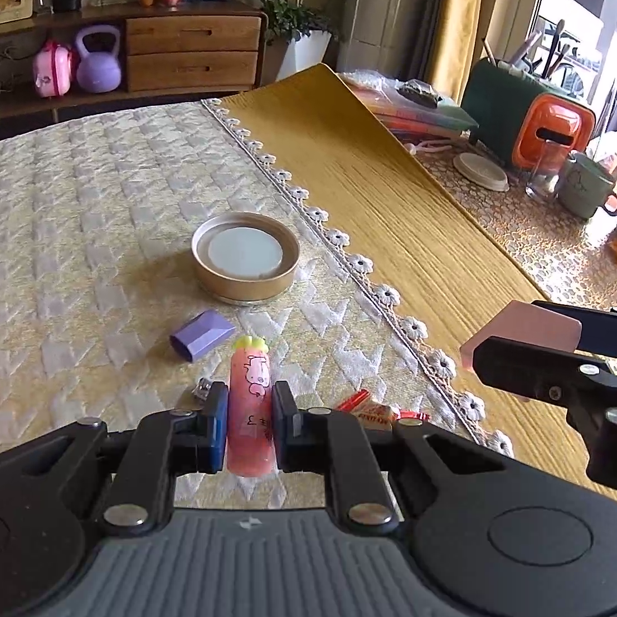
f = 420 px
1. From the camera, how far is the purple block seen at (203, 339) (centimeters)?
24.1
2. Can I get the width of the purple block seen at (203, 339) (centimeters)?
2.2
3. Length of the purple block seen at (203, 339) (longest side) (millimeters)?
36
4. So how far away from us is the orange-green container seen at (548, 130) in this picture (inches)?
17.4
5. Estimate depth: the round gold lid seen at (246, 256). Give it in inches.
11.3
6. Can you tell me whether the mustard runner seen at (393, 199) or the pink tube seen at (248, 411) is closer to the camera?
pink tube
